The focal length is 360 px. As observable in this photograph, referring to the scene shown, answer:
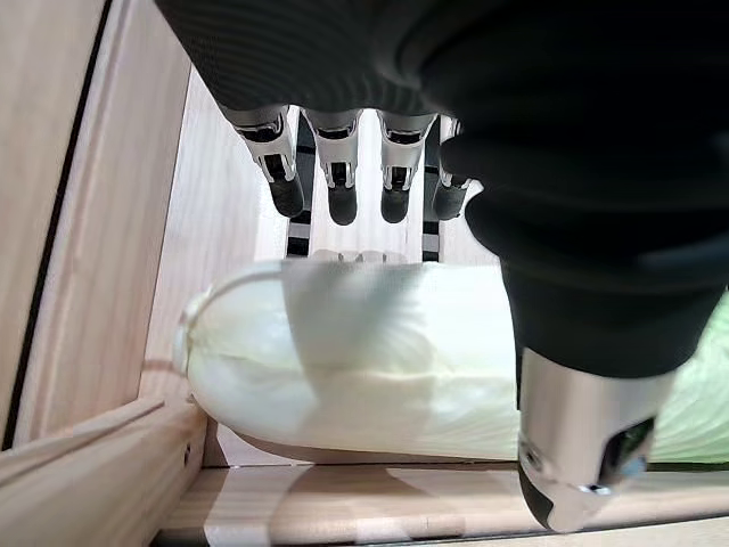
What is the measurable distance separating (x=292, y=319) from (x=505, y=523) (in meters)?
0.093

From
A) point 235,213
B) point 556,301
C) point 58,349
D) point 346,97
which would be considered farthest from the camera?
point 235,213

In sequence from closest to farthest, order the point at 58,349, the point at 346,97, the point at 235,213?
the point at 346,97 → the point at 58,349 → the point at 235,213

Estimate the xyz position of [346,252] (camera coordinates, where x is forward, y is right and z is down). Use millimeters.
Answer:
(204, -14, -24)

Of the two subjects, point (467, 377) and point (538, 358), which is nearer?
point (538, 358)

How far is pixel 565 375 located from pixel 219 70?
3.64 inches

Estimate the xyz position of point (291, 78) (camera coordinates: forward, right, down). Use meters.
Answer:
(0.076, -0.017, -0.046)

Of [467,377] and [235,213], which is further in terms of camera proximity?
[235,213]

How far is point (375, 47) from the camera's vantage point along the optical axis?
58mm

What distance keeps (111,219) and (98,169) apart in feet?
0.061

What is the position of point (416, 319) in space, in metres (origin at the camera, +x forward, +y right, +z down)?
(0.123, 0.016, 0.009)

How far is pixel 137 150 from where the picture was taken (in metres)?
0.149

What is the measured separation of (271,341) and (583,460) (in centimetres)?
9.1

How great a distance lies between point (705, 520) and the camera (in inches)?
4.55

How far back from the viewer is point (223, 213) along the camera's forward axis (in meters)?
0.191

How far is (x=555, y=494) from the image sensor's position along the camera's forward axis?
0.074 meters

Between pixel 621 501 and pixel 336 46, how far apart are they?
0.157 m

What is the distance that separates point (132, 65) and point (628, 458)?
19.5 centimetres

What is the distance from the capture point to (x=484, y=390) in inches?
4.48

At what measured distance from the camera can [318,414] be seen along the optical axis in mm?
116

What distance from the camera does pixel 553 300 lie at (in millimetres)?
56

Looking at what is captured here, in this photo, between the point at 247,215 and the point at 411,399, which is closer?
the point at 411,399

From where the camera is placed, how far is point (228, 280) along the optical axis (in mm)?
136
